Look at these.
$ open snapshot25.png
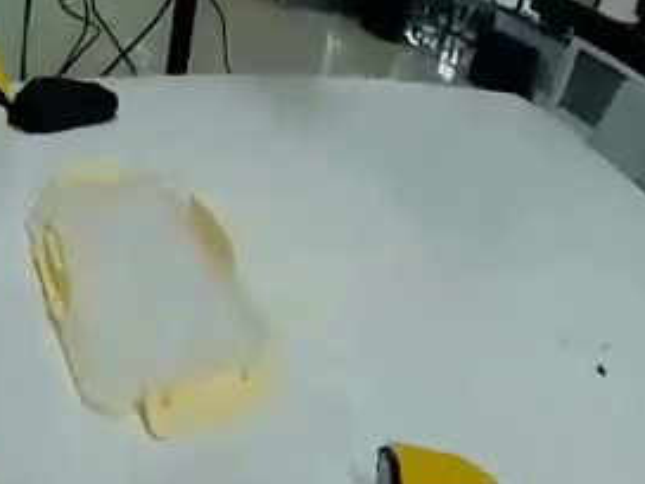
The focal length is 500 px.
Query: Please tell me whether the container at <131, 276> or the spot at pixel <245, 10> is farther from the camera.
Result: the spot at pixel <245, 10>
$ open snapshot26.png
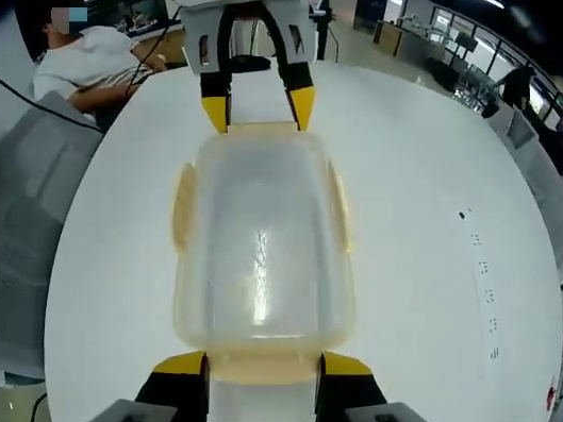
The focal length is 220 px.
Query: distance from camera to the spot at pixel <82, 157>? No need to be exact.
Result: about 28cm
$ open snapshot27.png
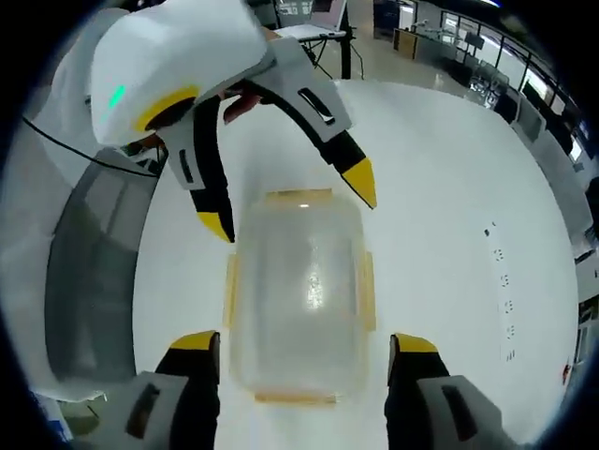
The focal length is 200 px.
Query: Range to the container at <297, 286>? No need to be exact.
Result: about 22cm
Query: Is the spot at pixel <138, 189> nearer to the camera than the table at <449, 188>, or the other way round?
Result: the table at <449, 188>
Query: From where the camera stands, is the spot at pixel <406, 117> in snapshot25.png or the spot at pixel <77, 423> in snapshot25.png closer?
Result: the spot at pixel <77, 423> in snapshot25.png
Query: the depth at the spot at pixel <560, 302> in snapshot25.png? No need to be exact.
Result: about 41cm
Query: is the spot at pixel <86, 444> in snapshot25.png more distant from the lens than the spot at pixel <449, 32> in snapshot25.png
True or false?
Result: false
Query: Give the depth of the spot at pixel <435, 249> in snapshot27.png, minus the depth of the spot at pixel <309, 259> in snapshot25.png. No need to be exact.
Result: -13cm
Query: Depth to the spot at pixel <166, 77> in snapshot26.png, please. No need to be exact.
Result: about 45cm
